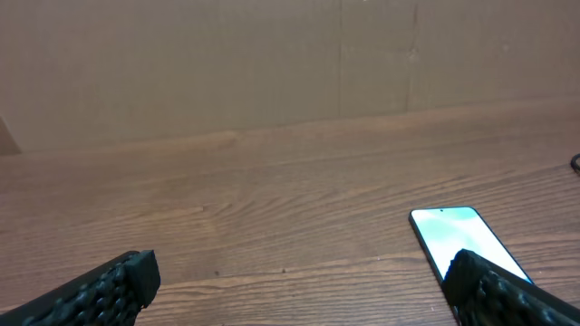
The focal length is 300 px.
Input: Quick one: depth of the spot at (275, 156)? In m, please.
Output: 0.502 meters
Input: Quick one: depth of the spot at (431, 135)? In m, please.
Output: 0.523 meters
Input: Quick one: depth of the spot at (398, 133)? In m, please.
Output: 0.540 meters
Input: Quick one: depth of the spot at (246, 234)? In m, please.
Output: 0.347 meters
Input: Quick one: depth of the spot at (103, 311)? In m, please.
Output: 0.075 meters
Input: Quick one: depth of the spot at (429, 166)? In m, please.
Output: 0.440 meters
